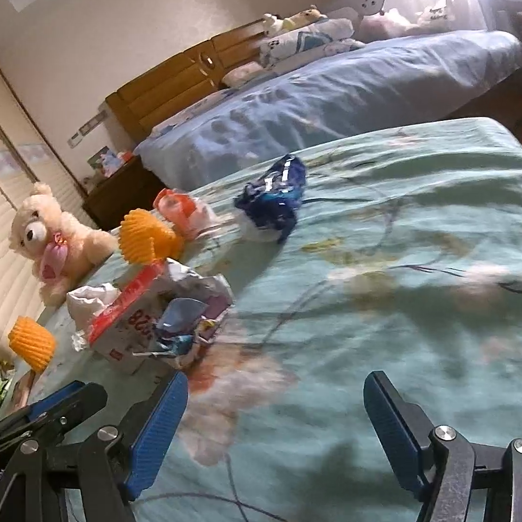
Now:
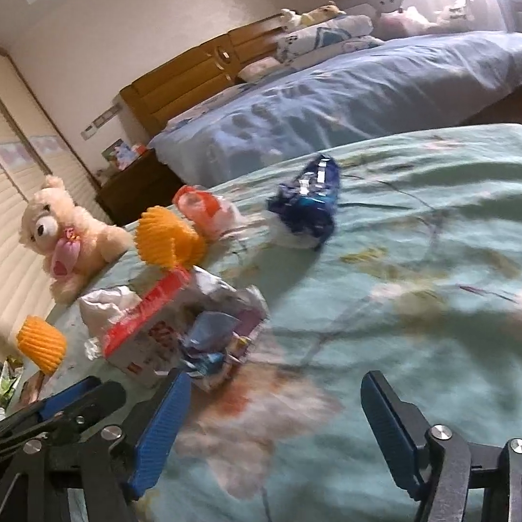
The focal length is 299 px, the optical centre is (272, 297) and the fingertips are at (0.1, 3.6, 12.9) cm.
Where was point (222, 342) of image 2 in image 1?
[192, 324]
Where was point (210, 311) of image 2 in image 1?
[181, 298]
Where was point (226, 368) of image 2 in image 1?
[195, 348]
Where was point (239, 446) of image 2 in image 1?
[207, 419]
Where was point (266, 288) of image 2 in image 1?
[235, 279]
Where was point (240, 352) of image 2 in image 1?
[207, 333]
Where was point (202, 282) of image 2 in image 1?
[173, 271]
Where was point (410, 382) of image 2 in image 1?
[360, 353]
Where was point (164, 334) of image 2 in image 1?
[143, 322]
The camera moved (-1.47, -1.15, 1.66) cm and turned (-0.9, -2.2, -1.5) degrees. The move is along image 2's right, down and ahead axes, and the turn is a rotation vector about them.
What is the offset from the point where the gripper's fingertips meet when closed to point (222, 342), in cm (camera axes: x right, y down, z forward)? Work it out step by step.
In image 1: (192, 324)
Lens distortion: small
With the camera's turn undone = (192, 324) rotated by (0.9, 2.2, 1.5) degrees = (204, 317)
Parallax in y = 317 - 342 = -25 px
Pixels from centre = 317 - 297 = 20 px
Depth = (focal length * move down - pixels from centre * move ahead) / parallax = (299 * (-1.15) - 20 * 1.66) / (-25) = (-343.85 - 33.2) / (-25) = -377.05 / (-25) = 15.1 cm
Right of the camera = (x - centre x) * depth / focal length = (222 - 272) * 15.1 / 299 = -2.5 cm
Down from the camera = (y - centre y) * depth / focal length = (342 - 297) * 15.1 / 299 = 2.3 cm
From the fingertips = (right, down, depth) - fingertips = (-2.5, 2.3, 15.1) - (0.1, 3.6, 12.9) = (-2.6, -1.3, 2.2) cm
Between the fingers? no
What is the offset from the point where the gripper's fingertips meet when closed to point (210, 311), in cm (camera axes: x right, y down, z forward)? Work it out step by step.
In image 1: (181, 298)
Lens distortion: small
With the camera's turn undone = (181, 298) rotated by (0.9, 2.2, 1.5) degrees = (193, 291)
Parallax in y = 291 - 311 = -20 px
Pixels from centre = 291 - 297 = -6 px
Depth = (focal length * move down - pixels from centre * move ahead) / parallax = (299 * (-1.15) - (-6) * 1.66) / (-20) = (-343.85 - (-9.96)) / (-20) = -333.89 / (-20) = 16.7 cm
Right of the camera = (x - centre x) * depth / focal length = (210 - 272) * 16.7 / 299 = -3.5 cm
Down from the camera = (y - centre y) * depth / focal length = (311 - 297) * 16.7 / 299 = 0.8 cm
From the fingertips = (right, down, depth) - fingertips = (-3.5, 0.8, 16.7) - (0.1, 3.6, 12.9) = (-3.6, -2.8, 3.8) cm
Between the fingers? no
